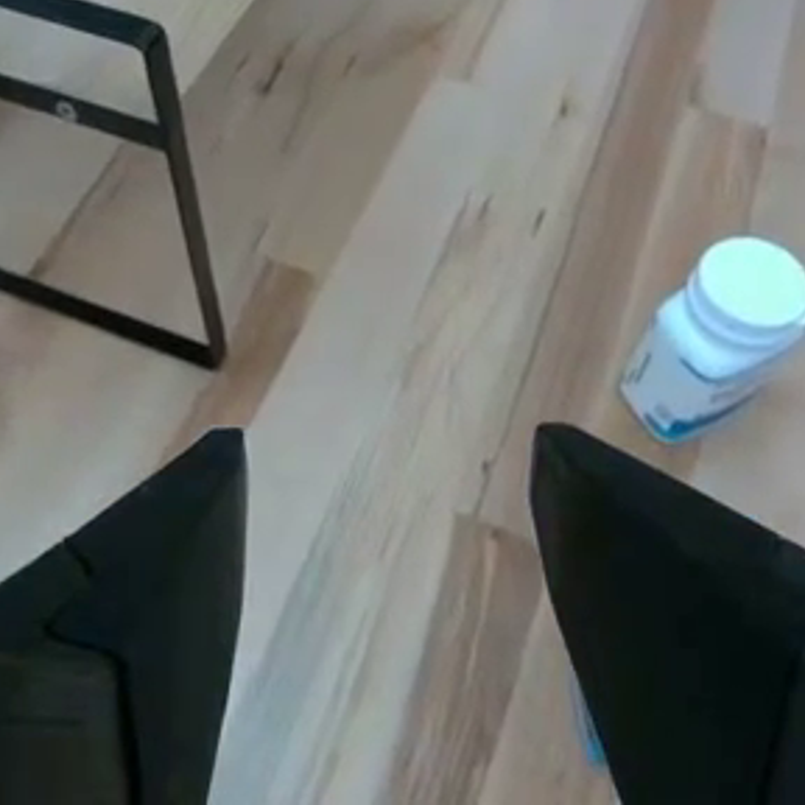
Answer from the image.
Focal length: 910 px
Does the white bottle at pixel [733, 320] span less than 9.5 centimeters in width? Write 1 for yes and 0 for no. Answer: 1
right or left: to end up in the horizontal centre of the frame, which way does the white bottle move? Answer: left
